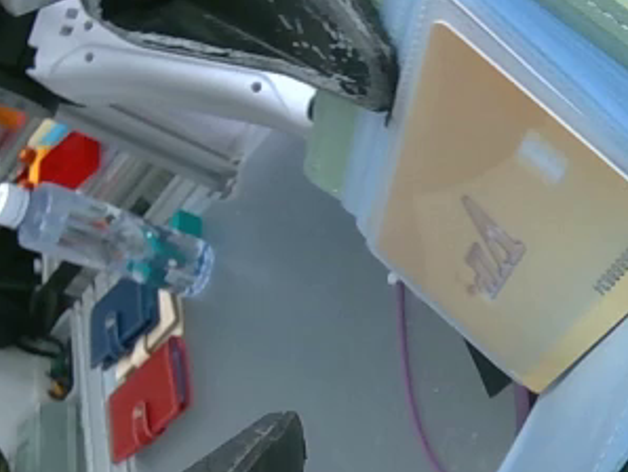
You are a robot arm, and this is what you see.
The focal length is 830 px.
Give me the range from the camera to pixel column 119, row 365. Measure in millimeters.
~821 millimeters
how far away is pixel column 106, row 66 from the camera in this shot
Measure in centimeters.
~49.1 centimeters
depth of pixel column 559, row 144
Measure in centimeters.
~12.9 centimeters
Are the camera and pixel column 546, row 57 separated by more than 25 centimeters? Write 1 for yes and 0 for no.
0
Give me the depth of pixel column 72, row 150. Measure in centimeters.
~124.9 centimeters
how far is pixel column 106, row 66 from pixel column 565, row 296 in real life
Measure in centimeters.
~39.4 centimeters
